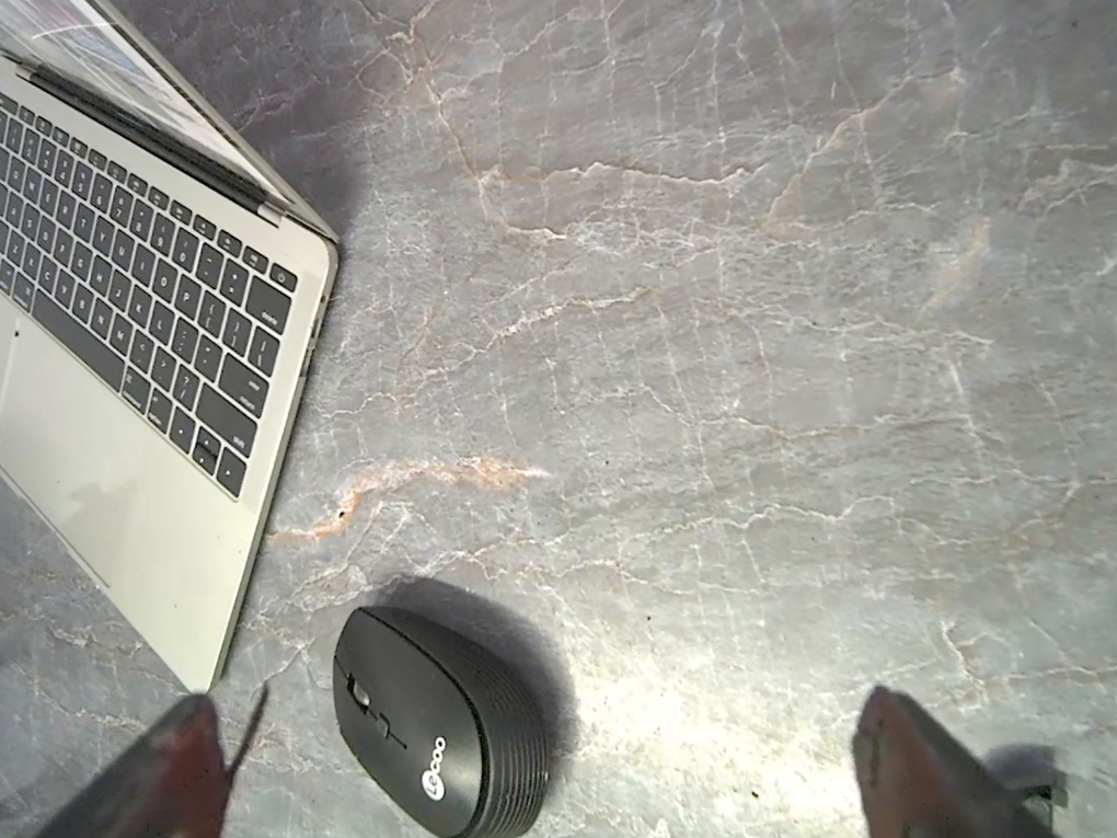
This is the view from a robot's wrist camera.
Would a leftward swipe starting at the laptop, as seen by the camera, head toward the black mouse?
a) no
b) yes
a
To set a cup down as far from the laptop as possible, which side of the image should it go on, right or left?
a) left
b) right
b
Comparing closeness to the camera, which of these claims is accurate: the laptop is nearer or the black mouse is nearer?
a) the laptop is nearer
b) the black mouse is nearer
b
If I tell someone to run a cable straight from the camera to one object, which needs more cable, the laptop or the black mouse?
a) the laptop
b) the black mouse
a
